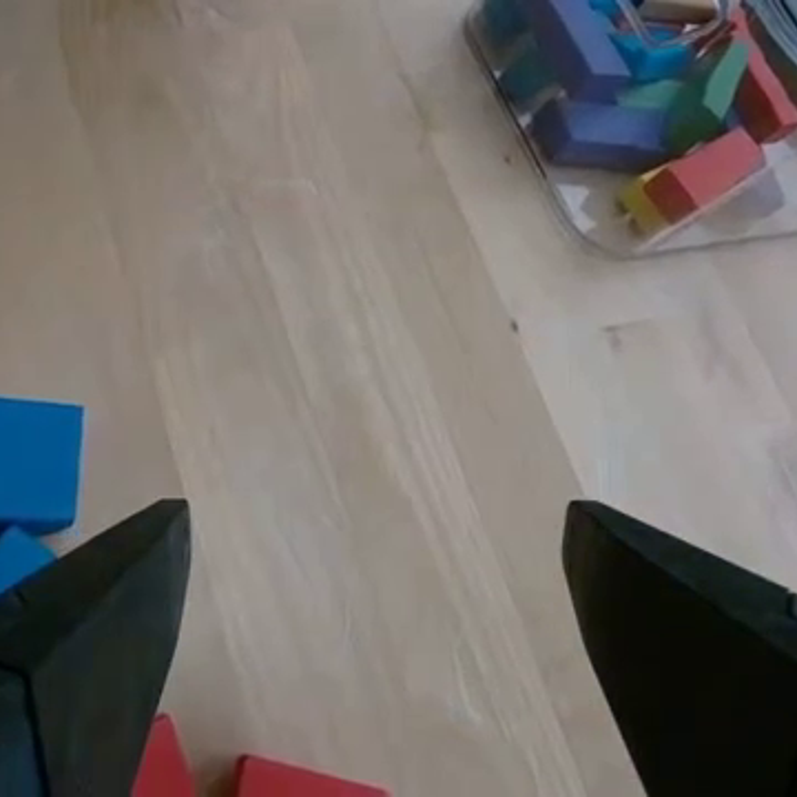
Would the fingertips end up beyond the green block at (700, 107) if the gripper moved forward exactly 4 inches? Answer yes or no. no
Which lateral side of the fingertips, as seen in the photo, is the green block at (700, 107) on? right
